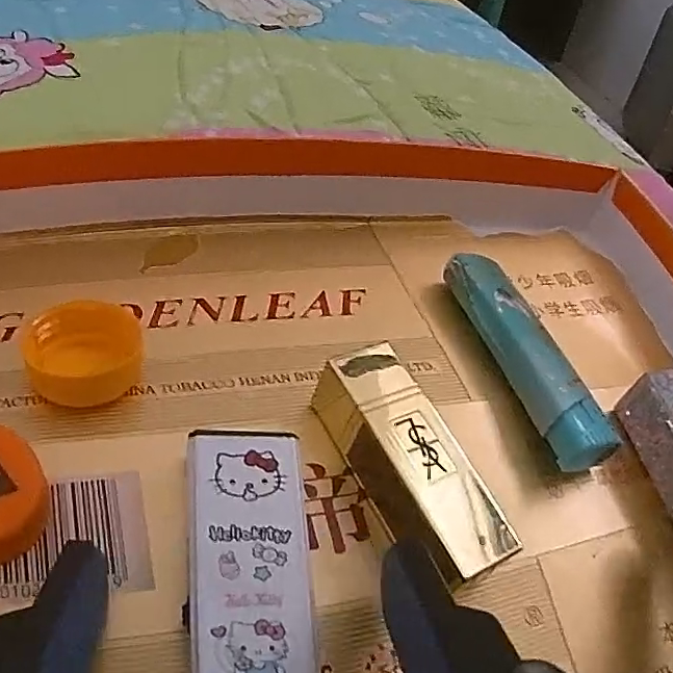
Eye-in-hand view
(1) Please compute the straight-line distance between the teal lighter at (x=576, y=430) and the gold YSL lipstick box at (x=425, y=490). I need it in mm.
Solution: It comes to 56 mm.
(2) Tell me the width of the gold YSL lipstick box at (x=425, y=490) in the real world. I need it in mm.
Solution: Close to 23 mm.
